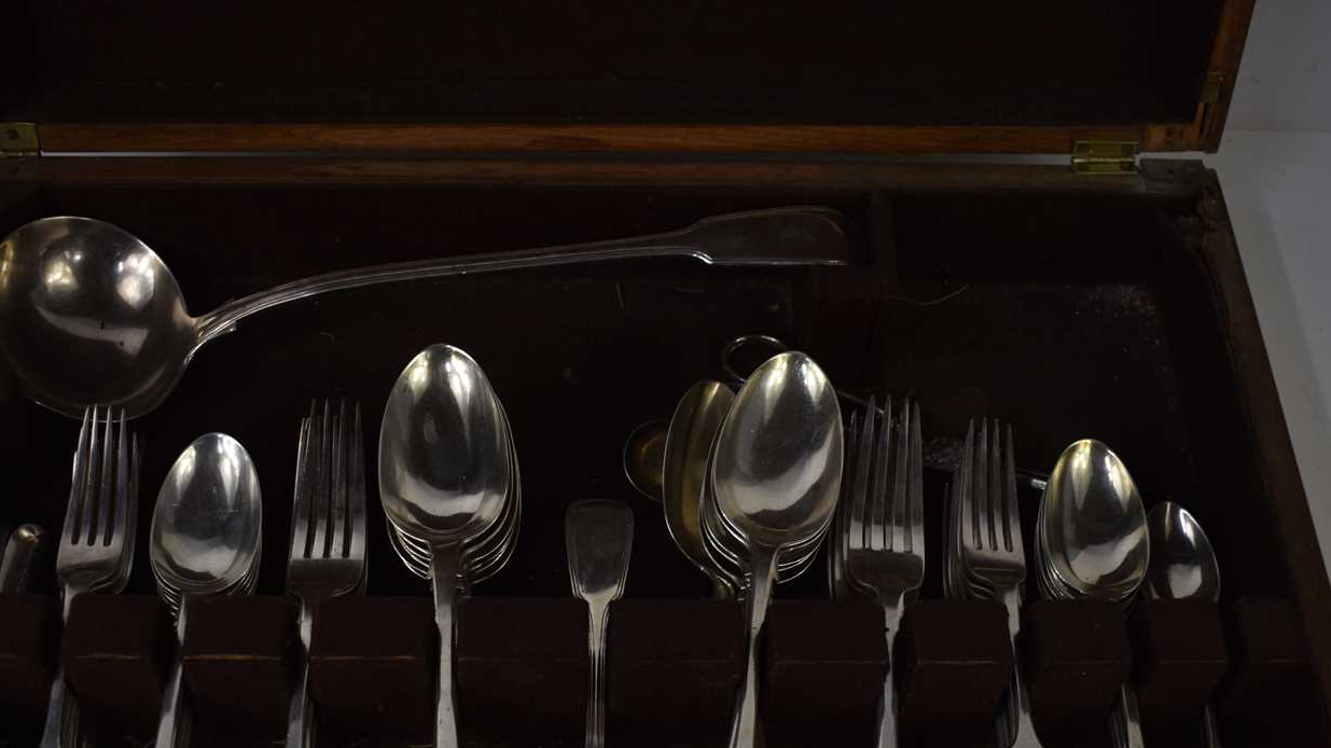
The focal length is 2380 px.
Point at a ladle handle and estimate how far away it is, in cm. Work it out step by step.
Location: (687, 241)
Edges: (196, 319), (842, 226)
Span in the image = √((842 - 196)² + (319 - 226)²) = 653 px
Real span ≈ 24.7 cm
Depth = focal length · real span / span in the image = 2380 · 24.7 / 653 = 90.0 cm
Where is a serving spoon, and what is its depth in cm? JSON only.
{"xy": [150, 330], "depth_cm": 88.9}
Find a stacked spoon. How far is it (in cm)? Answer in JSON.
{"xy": [452, 553], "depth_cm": 82.0}
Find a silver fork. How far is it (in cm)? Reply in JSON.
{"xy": [308, 579], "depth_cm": 81.8}
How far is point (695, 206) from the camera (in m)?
0.909
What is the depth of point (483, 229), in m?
0.913
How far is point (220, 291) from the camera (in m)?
0.923
